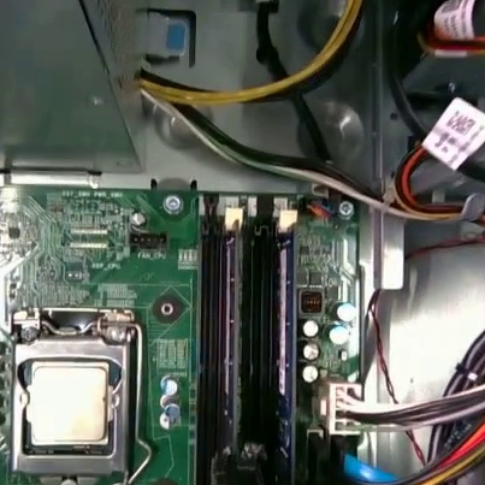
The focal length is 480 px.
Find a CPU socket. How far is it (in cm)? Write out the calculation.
Position in the image: (72, 379)
Edge pixels: (74, 474), (76, 309)
Apparent size = √((76 - 74)² + (474 - 309)²) = 165 px
True size ≈ 6.5 cm
Depth = focal length · true size / apparent size = 480 · 6.5 / 165 = 18.9 cm
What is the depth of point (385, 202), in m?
0.188
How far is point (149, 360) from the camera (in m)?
0.195
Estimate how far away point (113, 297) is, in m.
0.196
